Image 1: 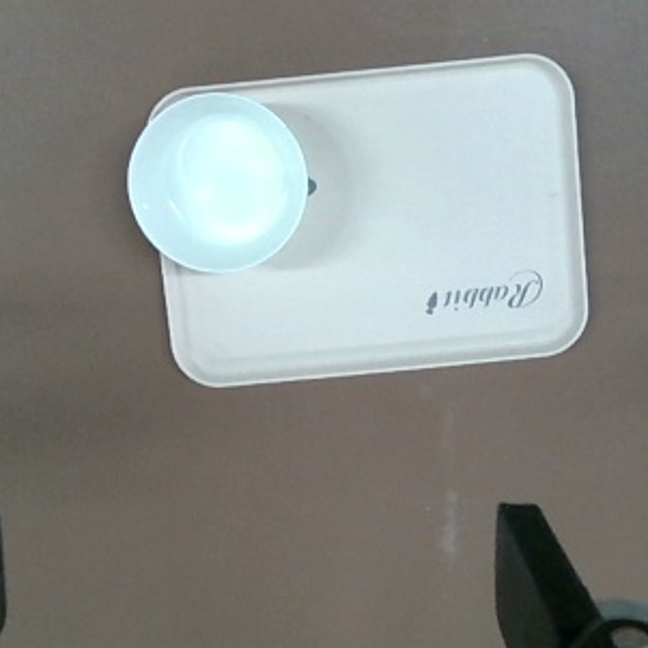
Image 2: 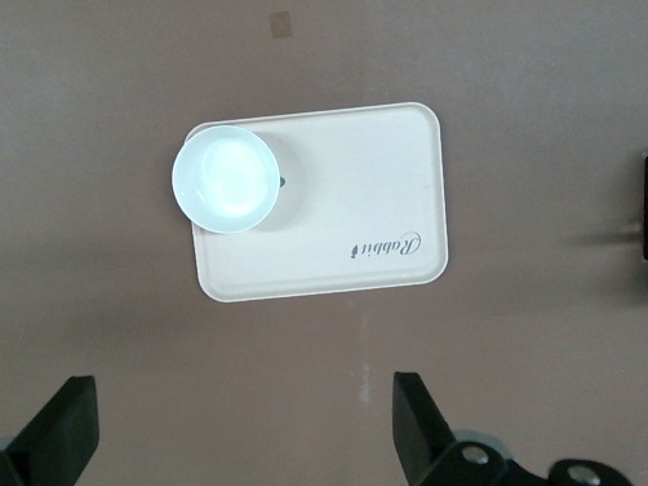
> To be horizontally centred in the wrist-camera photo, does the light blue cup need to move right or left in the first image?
Right.
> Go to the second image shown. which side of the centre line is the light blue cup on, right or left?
Left.
